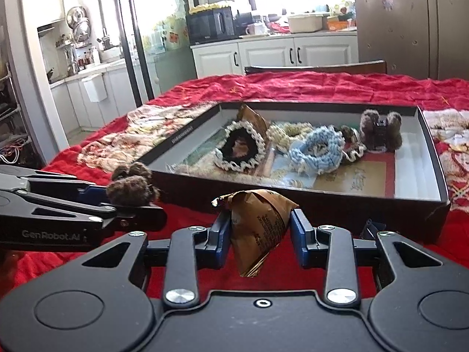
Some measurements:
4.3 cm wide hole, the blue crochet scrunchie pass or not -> No
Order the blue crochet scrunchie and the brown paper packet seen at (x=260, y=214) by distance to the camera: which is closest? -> Should be the brown paper packet.
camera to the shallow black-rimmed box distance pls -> Approximately 17.4 cm.
